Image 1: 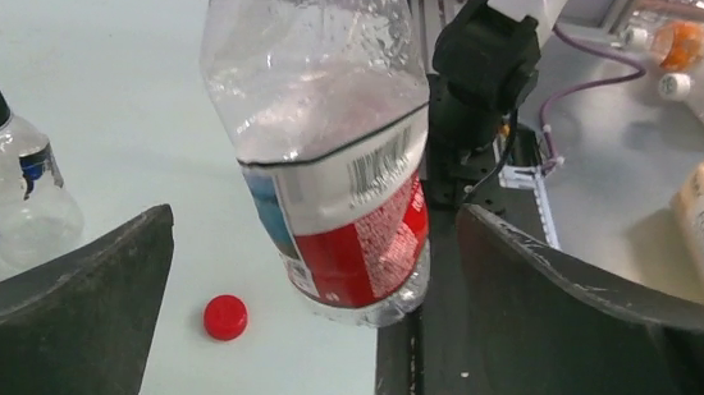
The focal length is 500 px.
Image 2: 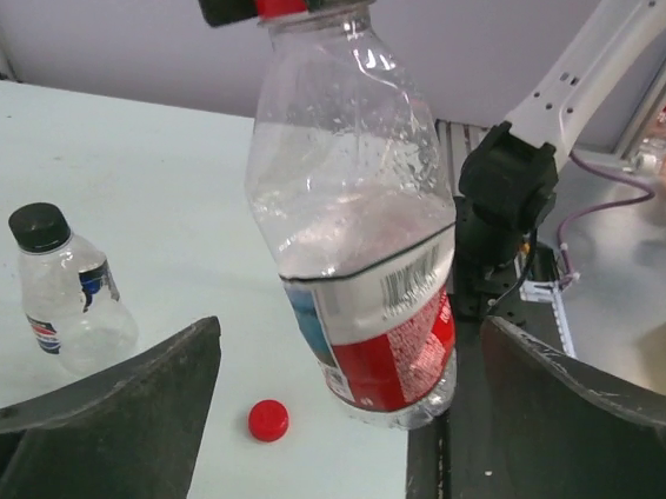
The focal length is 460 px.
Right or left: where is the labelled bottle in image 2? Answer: left
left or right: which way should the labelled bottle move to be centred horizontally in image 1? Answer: right
